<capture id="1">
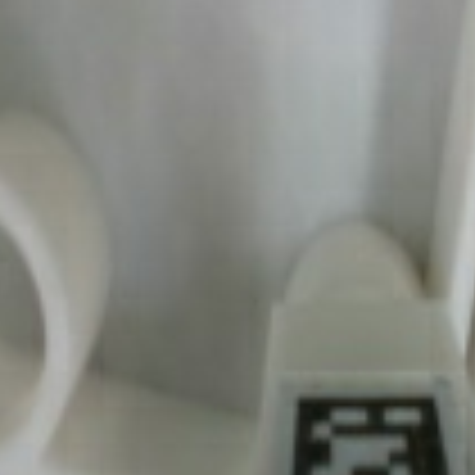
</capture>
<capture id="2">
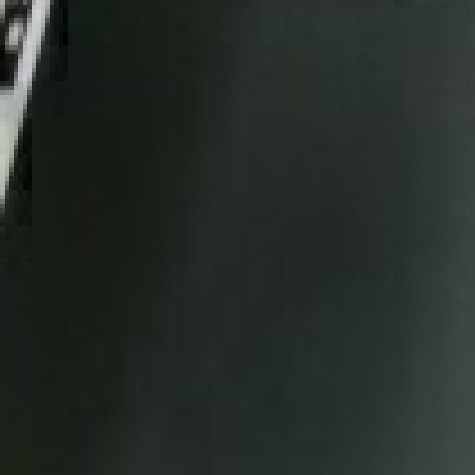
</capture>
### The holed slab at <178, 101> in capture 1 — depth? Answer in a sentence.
The distance from the camera to the holed slab at <178, 101> in capture 1 is 14.9 cm.

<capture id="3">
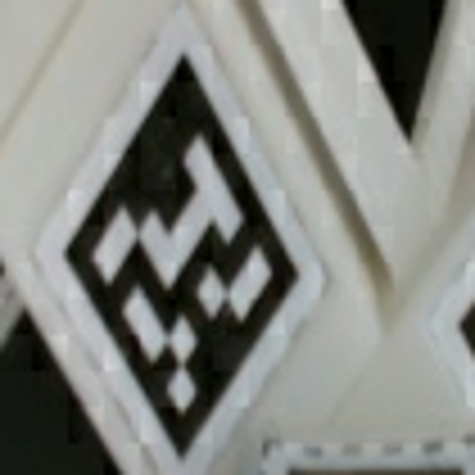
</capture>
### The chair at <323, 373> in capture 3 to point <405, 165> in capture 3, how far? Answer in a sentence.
The vector from the chair at <323, 373> in capture 3 to point <405, 165> in capture 3 has a length of 1.8 cm.

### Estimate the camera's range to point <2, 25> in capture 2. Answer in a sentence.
The distance from the camera to point <2, 25> in capture 2 is 12.0 cm.

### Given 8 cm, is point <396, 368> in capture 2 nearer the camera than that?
No

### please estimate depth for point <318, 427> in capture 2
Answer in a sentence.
Point <318, 427> in capture 2 is at a depth of 14.9 cm.

